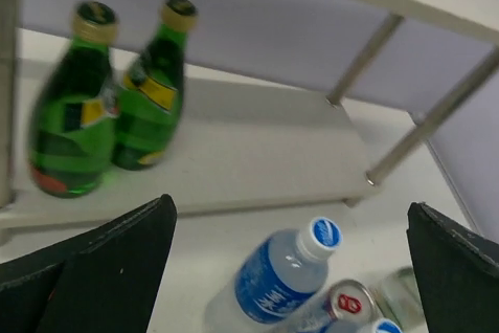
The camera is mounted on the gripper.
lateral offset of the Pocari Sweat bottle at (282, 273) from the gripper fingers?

left 1.3 cm

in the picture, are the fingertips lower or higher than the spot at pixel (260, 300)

higher

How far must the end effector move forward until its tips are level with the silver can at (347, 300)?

roughly 6.1 cm

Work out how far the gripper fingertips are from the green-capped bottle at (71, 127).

roughly 23.6 cm

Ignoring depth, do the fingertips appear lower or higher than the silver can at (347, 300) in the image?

higher

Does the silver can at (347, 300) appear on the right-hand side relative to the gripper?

yes

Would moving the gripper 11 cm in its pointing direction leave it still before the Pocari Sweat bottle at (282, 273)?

no

